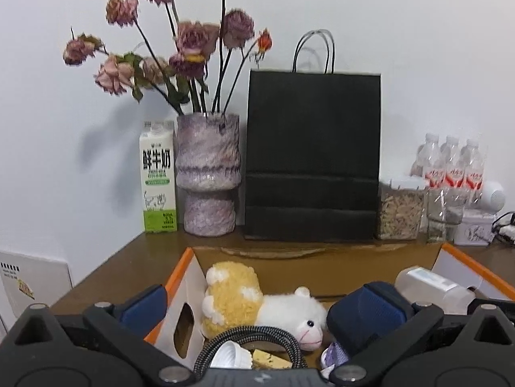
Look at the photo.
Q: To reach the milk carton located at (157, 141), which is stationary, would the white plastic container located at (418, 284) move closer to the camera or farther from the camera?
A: farther
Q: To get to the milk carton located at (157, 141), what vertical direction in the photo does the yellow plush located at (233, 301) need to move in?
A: up
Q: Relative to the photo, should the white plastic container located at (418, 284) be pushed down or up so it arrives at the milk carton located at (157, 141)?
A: up
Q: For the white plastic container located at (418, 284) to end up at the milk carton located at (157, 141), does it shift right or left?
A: left
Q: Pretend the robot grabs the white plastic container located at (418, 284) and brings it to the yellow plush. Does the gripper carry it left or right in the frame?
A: left
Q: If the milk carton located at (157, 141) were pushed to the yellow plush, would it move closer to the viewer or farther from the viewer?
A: closer
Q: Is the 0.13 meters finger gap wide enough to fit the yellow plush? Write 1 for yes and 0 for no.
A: 1
